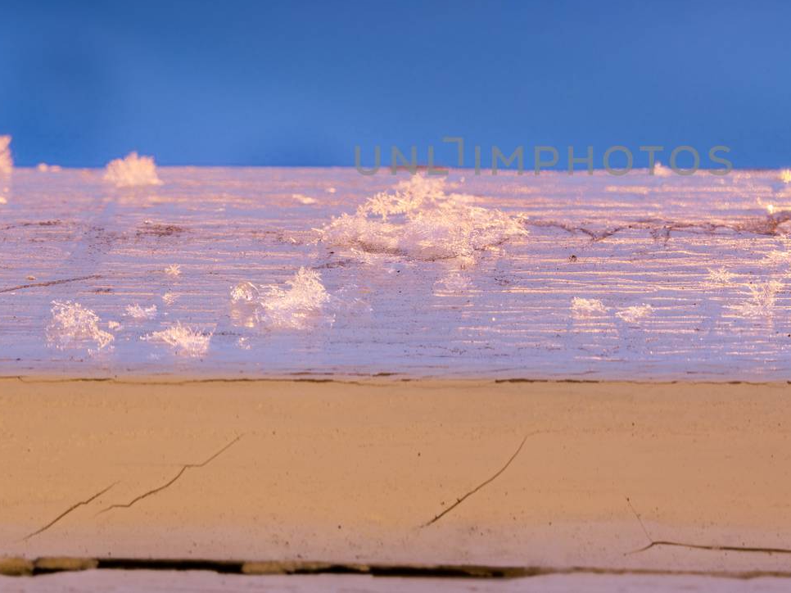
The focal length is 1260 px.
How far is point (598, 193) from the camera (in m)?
0.083
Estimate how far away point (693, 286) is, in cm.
7.6
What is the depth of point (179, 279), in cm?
7.6
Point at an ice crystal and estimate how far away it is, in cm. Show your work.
Location: (422, 225)
Endpoints: (318, 230), (522, 225)
Span in pixels = sqrt((522 - 318)**2 + (230 - 225)**2) = 204 px
Real span ~ 1.3 cm
Distance = focal length * real span / span in pixels = 1260 * 1.3 / 204 = 8.0 cm
